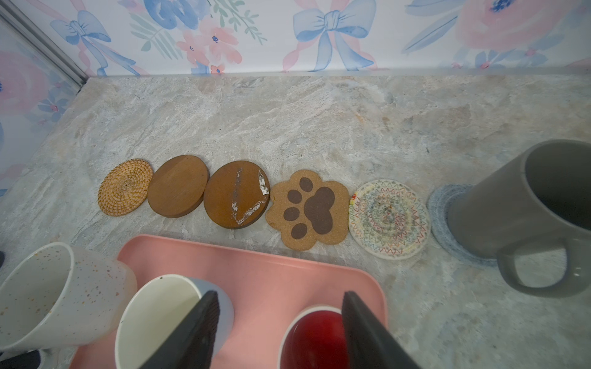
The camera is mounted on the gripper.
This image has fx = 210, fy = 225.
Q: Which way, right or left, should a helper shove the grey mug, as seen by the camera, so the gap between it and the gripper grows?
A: right
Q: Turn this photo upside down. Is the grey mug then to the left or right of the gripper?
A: left
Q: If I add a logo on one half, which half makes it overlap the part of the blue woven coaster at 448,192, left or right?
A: right
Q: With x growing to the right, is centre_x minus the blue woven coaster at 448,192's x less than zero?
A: yes
